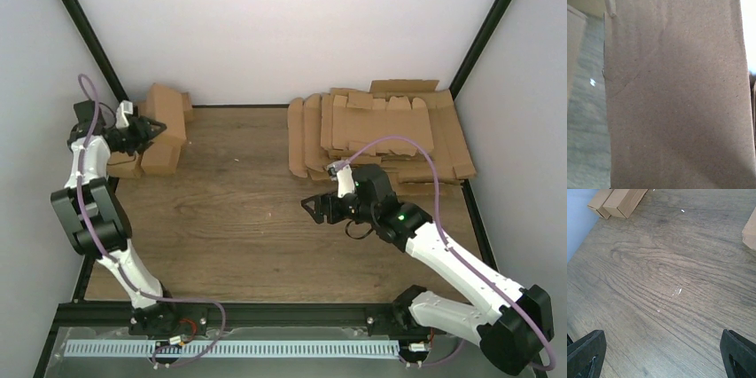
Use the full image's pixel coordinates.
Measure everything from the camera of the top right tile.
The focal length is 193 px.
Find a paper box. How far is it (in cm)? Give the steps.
Location: (680, 119)
Edges: (608, 118), (750, 110)
Size in the image = √((750 - 608)² + (118 - 110)²) = 142 px
Physical size ≈ 5.4 cm
Depth = focal length · physical size / size in the image = 193 · 5.4 / 142 = 7.3 cm
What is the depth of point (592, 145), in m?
0.249
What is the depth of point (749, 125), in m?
0.074
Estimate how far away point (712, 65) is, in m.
0.074
